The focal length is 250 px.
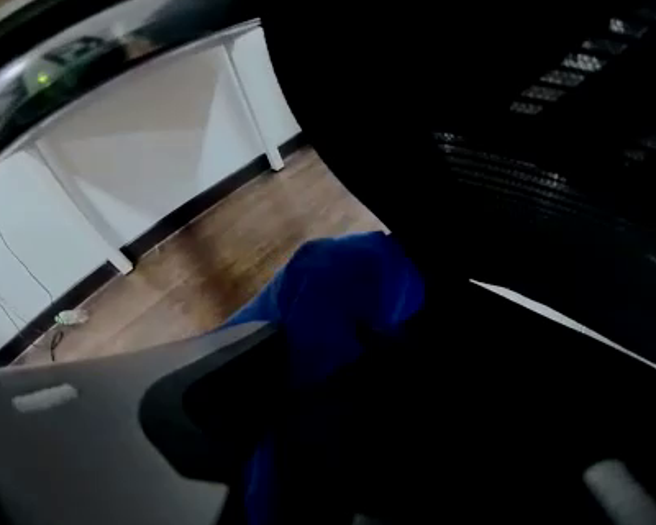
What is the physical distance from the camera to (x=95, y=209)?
2.610ft

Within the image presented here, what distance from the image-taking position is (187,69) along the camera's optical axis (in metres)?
0.732

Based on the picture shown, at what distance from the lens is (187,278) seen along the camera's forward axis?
901 millimetres

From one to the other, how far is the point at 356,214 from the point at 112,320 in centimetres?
108.6

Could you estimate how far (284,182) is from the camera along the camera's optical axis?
1.146 metres

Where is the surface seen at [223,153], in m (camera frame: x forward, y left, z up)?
(1.058, 0.511, 0.510)

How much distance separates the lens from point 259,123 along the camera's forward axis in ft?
3.445

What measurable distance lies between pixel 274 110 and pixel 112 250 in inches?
40.57

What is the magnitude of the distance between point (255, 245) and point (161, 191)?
53.2 centimetres

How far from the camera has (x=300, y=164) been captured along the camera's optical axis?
121.1cm

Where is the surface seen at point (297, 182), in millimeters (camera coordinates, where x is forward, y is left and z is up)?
(1121, 145, 373)

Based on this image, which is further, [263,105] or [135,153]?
[263,105]

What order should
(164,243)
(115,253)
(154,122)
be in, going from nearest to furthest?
(154,122) < (115,253) < (164,243)

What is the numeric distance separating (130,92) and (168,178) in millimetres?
401

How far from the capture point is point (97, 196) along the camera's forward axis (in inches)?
30.55

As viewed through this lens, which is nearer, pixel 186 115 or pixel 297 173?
pixel 186 115

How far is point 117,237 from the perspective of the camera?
3.019ft
